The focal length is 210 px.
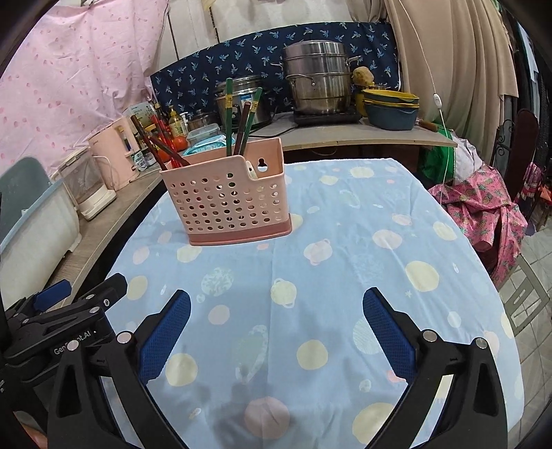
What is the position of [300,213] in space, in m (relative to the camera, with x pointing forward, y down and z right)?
(0.388, -0.035, 0.042)

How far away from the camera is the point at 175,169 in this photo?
0.272m

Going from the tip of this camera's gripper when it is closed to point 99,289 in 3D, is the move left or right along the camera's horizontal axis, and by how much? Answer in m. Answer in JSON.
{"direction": "left", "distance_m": 0.124}

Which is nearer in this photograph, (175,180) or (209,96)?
(175,180)

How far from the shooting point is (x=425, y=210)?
13.32 inches

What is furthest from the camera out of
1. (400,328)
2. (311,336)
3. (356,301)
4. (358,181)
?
(358,181)

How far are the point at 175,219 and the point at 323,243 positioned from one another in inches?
12.68

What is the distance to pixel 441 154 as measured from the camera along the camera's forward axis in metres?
0.670

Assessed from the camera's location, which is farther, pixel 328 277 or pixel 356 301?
pixel 328 277

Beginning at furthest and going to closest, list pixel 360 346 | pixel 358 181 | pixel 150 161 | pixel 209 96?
pixel 209 96 → pixel 150 161 → pixel 358 181 → pixel 360 346

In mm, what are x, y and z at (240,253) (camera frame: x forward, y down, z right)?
(332, 33, -58)

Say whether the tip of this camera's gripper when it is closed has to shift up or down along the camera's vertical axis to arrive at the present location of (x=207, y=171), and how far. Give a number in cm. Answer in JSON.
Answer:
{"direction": "up", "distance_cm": 12.0}

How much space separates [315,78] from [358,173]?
47.3 cm

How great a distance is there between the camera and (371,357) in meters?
0.182

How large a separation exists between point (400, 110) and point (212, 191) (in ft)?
2.333

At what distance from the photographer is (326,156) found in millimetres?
681

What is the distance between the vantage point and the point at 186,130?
101.3cm

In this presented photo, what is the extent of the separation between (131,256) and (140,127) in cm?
26.3

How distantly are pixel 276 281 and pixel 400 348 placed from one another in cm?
22.9

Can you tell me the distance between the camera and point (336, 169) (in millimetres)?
508

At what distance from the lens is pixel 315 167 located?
0.529 meters

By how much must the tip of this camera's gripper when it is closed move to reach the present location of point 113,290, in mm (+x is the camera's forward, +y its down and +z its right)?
(-12, 6, -120)

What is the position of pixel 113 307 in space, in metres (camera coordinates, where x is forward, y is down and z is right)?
(0.277, 0.131, -0.288)

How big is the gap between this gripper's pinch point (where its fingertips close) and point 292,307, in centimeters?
13.3

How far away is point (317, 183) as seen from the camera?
46.2cm

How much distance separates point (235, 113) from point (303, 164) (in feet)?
1.639

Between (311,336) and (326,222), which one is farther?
(326,222)
